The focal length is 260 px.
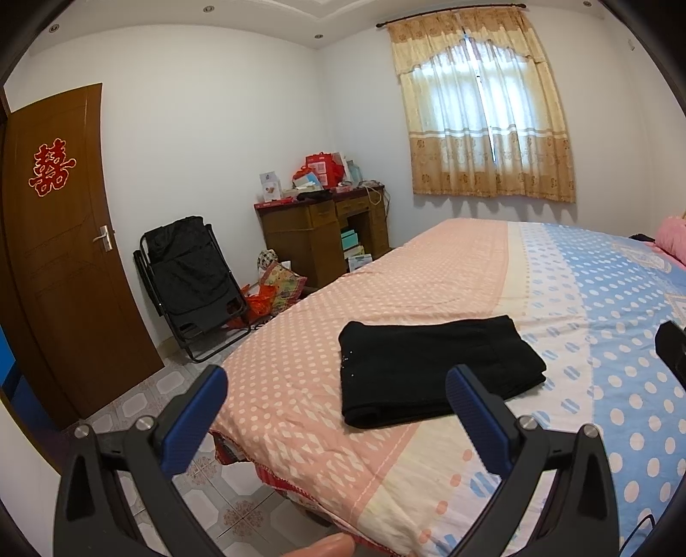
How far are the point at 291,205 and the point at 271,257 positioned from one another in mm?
462

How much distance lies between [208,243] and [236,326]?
0.60 metres

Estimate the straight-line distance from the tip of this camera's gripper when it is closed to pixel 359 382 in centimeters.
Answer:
17.7

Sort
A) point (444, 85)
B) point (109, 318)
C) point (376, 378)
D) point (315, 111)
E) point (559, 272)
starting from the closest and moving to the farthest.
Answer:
point (376, 378)
point (559, 272)
point (109, 318)
point (444, 85)
point (315, 111)

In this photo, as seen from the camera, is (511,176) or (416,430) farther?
(511,176)

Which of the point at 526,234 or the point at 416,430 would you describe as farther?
the point at 526,234

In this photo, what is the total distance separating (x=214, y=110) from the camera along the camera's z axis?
4.882 ft

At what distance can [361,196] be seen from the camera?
7.077 feet

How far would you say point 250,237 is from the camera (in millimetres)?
1972

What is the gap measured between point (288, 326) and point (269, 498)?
659mm

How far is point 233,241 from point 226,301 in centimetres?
53.9

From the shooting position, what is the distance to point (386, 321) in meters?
0.43

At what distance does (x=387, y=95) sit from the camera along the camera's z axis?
1962mm

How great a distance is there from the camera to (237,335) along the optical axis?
1.68 meters

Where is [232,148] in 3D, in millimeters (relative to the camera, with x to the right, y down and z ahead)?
(-785, -1113, 1695)

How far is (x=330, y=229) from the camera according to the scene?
1.91 metres

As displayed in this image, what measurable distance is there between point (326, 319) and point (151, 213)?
155.5cm

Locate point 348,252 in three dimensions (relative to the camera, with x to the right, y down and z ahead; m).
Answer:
(0.116, -0.345, 2.200)

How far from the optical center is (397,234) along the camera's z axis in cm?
255.8

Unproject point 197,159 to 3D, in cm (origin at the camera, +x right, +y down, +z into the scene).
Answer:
(-96.8, -94.9, 150.5)

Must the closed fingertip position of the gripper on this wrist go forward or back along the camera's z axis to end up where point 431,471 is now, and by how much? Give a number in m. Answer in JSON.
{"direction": "forward", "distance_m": 0.047}

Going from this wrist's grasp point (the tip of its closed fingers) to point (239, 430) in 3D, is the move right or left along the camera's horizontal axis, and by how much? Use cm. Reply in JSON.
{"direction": "left", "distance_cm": 11.7}

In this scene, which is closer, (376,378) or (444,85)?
(376,378)

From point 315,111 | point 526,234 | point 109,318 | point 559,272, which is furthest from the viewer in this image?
point 315,111

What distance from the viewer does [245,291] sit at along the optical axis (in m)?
1.90

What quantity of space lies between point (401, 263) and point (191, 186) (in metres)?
1.57

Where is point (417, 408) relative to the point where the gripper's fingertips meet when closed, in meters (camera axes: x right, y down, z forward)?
(0.086, 0.084, 0.113)
